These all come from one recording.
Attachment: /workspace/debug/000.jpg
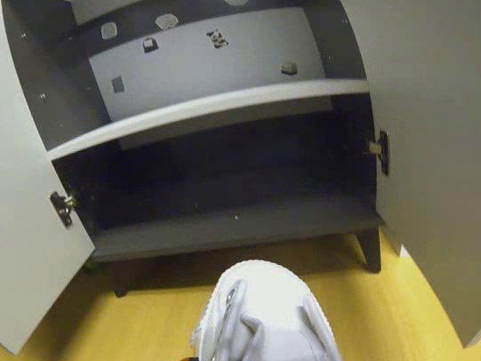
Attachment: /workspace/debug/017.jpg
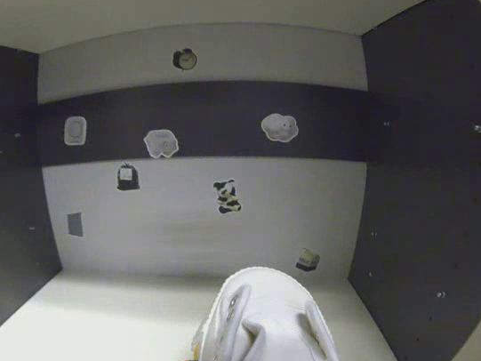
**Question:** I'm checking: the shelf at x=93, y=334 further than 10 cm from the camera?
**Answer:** Yes

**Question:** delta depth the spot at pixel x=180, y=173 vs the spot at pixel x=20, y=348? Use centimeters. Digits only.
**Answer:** 20.0

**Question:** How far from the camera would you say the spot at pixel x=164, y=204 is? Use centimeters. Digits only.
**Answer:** 40.2

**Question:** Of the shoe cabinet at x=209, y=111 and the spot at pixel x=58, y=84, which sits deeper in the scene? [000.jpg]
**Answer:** spot at pixel x=58, y=84

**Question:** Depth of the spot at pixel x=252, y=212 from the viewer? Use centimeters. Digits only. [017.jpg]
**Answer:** 40.8

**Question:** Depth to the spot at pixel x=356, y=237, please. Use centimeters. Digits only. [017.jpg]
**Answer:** 41.5

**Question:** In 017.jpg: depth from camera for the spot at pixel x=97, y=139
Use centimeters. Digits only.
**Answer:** 38.1

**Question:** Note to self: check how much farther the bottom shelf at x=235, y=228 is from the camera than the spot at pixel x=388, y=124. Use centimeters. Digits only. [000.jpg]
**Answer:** 11.4

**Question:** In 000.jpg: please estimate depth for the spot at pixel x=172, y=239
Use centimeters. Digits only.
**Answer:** 41.1

